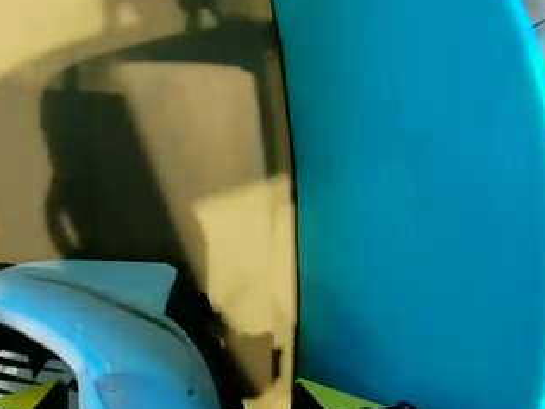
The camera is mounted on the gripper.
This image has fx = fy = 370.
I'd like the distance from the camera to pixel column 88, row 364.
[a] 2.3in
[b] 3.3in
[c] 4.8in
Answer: [a] 2.3in
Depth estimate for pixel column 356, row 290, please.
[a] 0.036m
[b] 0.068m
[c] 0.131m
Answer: [c] 0.131m
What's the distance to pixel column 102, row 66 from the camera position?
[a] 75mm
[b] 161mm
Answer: [b] 161mm
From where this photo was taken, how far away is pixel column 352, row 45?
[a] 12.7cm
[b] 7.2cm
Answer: [a] 12.7cm
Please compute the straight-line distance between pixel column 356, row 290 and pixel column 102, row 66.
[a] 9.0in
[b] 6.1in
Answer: [b] 6.1in
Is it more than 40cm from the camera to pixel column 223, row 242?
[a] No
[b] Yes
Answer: [a] No
